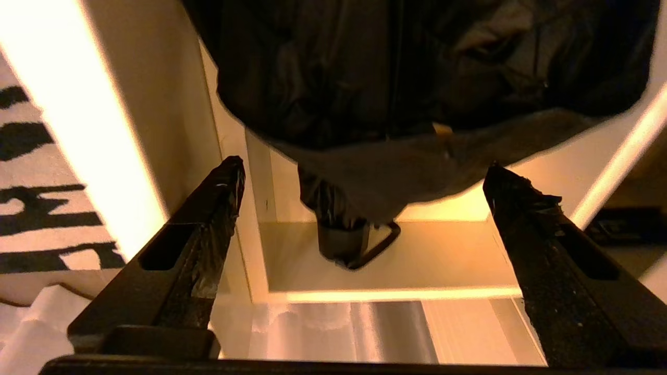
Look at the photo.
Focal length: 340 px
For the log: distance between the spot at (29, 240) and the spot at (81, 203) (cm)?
13.5
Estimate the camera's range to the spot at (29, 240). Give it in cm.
61.6
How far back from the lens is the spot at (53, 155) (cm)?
53.4
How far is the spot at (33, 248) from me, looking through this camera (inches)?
24.6
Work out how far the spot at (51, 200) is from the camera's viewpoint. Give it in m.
0.580
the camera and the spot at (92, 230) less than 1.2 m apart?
yes
